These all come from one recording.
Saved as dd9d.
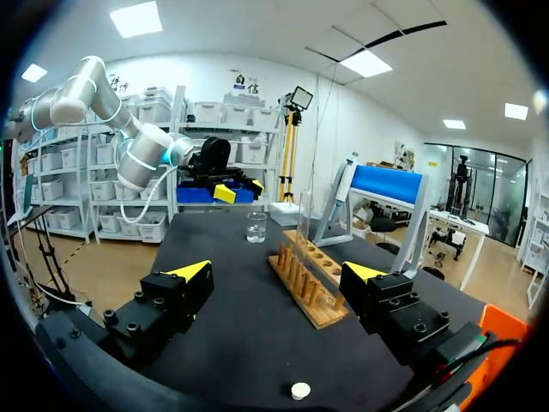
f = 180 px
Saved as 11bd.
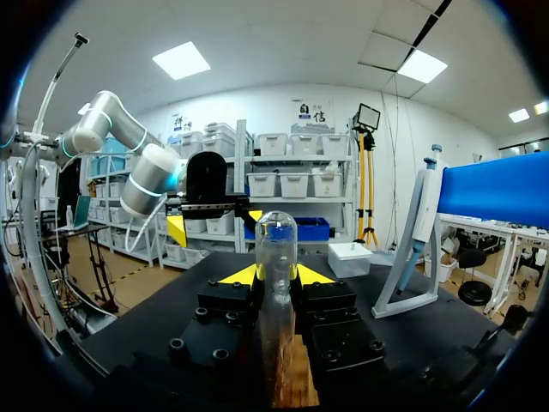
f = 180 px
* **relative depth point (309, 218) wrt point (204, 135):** 0.34m.
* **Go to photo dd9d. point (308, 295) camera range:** 0.31m.
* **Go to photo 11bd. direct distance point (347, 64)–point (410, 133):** 1.45m.
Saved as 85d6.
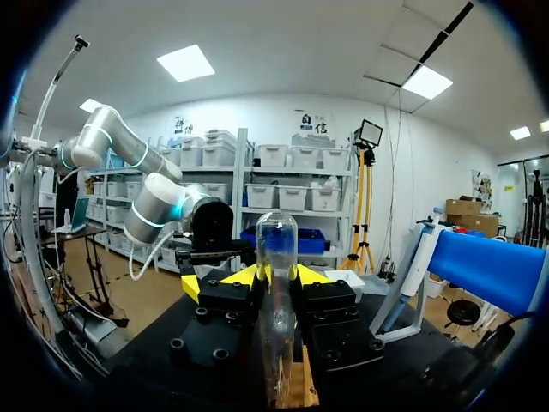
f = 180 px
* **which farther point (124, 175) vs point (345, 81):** Point (124, 175).
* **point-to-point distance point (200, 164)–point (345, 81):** 2.14m.
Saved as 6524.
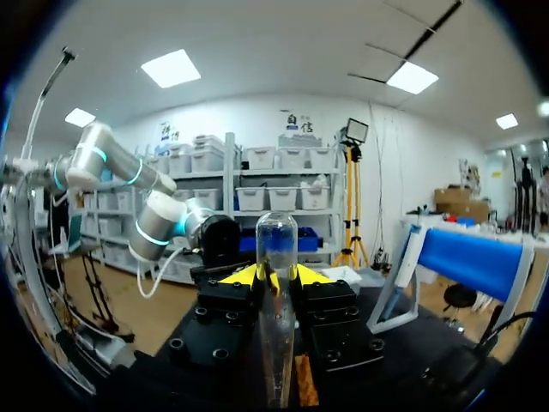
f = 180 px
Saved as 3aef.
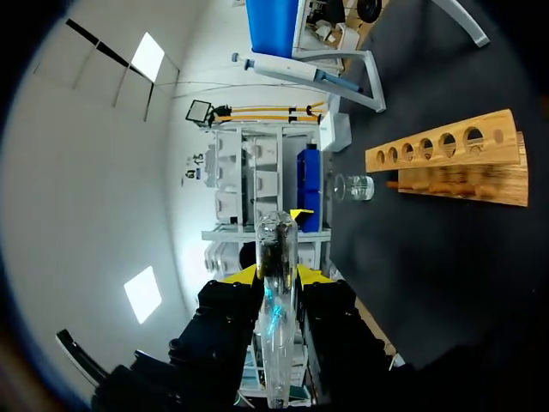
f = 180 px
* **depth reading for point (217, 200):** 1.81m.
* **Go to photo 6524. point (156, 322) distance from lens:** 1.08m.
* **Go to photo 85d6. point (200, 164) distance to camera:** 1.95m.
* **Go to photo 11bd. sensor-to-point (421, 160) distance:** 2.13m.
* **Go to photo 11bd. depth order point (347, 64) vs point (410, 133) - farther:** Point (410, 133).
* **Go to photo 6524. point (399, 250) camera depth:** 0.30m.
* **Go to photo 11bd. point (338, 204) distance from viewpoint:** 2.24m.
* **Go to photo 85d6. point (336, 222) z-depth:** 2.25m.
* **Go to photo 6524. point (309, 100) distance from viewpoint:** 2.36m.
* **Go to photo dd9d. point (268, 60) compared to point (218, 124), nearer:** Point (218, 124).
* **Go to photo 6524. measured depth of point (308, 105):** 2.36m.
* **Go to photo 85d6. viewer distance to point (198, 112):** 2.45m.
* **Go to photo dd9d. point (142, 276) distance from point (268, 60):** 3.19m.
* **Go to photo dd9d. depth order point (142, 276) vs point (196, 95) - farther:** Point (196, 95).
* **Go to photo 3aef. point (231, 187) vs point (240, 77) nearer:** Point (231, 187).
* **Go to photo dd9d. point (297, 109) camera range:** 1.88m.
